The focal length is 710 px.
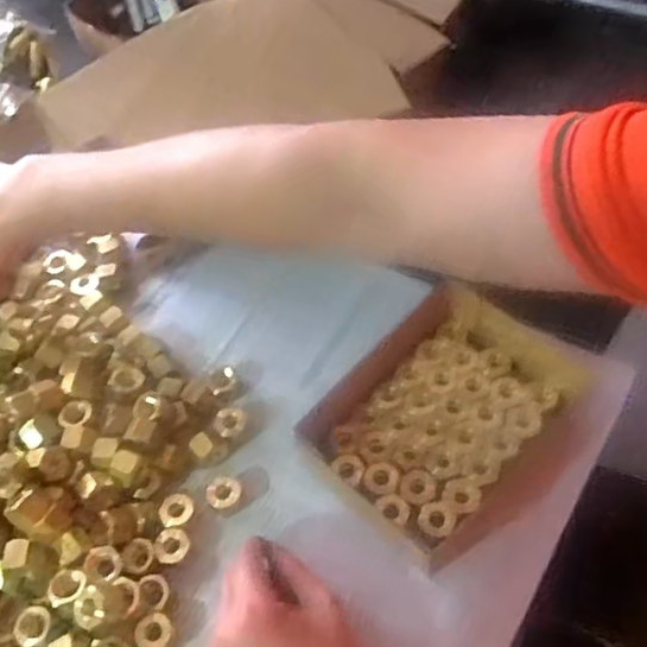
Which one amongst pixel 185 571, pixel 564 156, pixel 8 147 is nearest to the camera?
pixel 564 156

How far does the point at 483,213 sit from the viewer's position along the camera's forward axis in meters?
0.341

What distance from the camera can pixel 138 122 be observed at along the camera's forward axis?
52.8 cm

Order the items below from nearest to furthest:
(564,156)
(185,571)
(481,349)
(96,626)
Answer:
(564,156)
(96,626)
(185,571)
(481,349)

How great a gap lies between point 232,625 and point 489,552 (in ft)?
0.578

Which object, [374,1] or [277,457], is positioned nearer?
[277,457]

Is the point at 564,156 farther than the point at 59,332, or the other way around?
the point at 59,332

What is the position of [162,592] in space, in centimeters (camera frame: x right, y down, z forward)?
(-10.1, 16.8, 44.3)

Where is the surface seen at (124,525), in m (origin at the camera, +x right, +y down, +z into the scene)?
(-0.127, 0.128, 0.451)

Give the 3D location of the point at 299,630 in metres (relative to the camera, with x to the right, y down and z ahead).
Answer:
(-0.013, 0.165, 0.379)

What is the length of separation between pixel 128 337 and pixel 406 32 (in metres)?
0.318

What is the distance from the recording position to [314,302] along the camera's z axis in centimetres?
57.0

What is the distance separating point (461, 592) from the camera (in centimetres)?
44.5

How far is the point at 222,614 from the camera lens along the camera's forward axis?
0.391 metres

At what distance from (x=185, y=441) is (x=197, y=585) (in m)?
0.096

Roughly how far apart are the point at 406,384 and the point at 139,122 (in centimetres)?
27.3

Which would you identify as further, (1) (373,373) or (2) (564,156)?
(1) (373,373)

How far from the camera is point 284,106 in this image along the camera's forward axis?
21.09 inches

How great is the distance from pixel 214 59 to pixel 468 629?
0.429 metres

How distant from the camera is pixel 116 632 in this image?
0.409 metres

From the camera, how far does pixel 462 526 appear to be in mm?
453

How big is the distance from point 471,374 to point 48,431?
291 mm

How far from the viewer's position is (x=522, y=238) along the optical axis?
33.8cm
